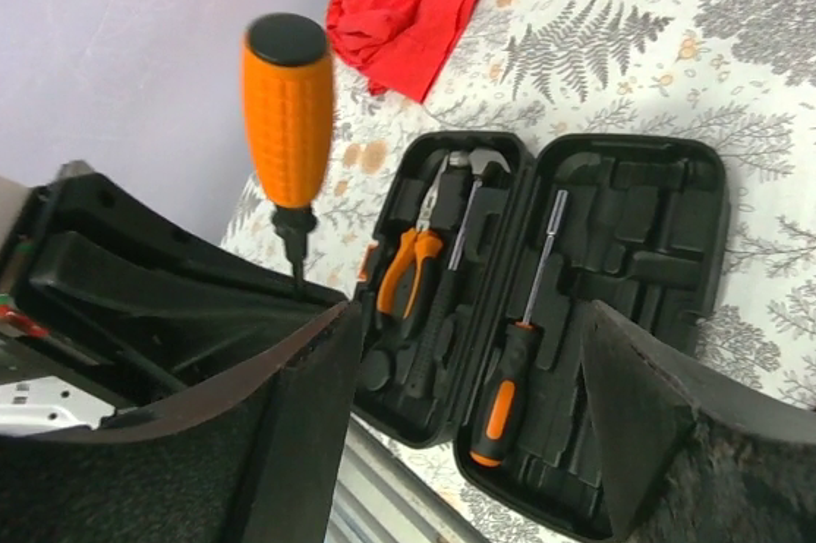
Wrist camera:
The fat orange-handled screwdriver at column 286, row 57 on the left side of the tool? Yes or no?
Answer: Yes.
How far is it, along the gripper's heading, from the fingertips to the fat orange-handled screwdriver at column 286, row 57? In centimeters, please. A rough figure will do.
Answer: Around 5 cm.
